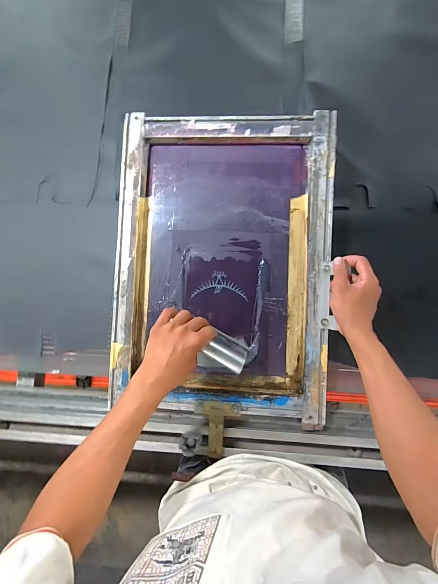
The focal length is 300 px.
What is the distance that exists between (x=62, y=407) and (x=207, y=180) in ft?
1.736

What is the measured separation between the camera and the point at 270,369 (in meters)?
0.559

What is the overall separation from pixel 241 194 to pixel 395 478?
49.6 centimetres

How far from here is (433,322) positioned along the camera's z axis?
1.903 ft

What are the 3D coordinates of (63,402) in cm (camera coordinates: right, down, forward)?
(-30.7, 21.8, 58.5)

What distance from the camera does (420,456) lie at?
0.344m

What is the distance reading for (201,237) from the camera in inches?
22.79

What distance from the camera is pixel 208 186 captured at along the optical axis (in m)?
0.579

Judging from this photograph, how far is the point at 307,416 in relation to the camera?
527mm

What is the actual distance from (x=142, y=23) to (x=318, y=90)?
44.3 cm

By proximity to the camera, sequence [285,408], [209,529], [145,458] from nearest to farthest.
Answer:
[209,529], [285,408], [145,458]

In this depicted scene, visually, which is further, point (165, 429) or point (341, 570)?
point (165, 429)

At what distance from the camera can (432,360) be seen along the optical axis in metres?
0.560

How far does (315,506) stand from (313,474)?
0.123m

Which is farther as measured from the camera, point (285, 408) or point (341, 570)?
point (285, 408)

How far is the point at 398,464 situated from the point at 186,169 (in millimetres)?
577

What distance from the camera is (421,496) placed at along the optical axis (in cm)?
32.7

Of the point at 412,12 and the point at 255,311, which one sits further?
the point at 412,12

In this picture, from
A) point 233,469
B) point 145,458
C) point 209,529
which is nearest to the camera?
point 209,529

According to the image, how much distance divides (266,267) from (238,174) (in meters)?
0.189

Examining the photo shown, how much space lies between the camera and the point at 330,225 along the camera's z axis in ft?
1.757

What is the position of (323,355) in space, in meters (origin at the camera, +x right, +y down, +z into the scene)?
(0.187, 0.113, 0.528)

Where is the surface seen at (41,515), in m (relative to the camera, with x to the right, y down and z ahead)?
(-0.194, 0.244, 0.323)
